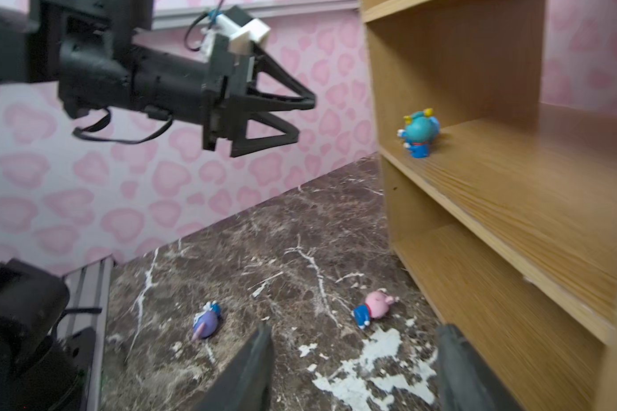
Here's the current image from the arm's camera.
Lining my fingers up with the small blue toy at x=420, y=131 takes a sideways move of 7 cm to the right.
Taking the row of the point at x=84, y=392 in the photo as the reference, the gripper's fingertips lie above it.
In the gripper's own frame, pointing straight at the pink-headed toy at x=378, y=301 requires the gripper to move down.
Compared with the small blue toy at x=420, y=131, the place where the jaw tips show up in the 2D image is lower.
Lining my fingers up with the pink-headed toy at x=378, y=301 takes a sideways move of 3 cm to the right.
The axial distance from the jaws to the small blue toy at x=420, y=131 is 26 cm.
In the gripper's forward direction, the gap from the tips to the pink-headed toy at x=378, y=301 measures 19 cm.
